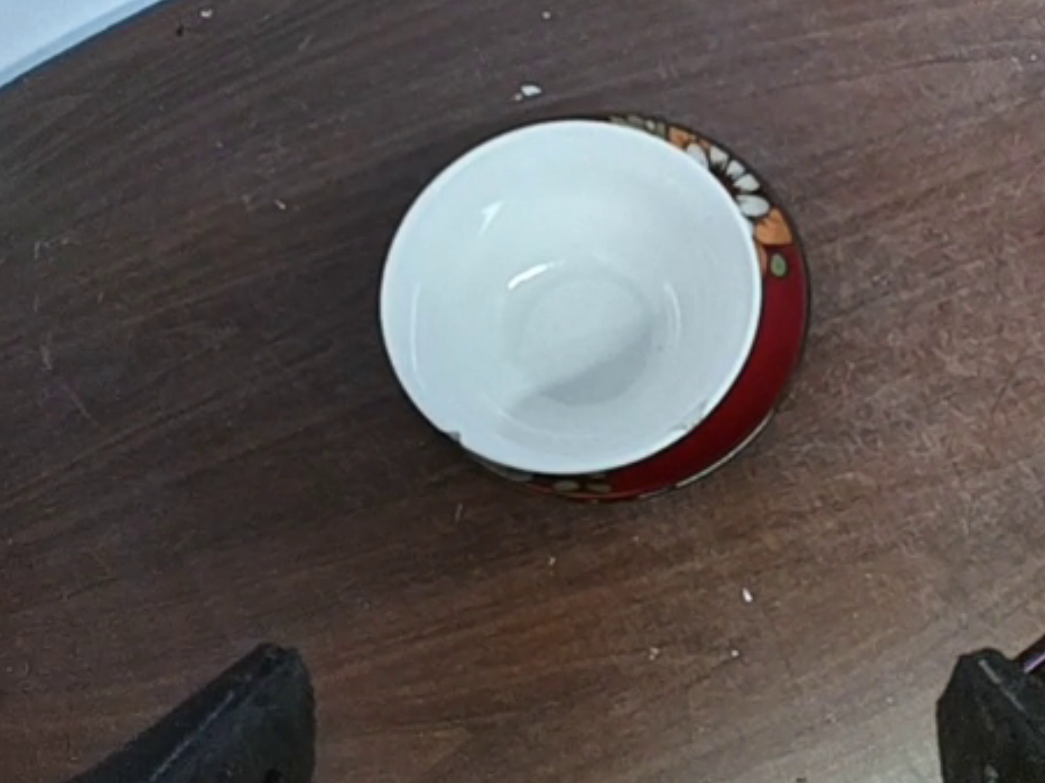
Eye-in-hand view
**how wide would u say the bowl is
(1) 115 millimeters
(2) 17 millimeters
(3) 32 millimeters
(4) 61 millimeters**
1

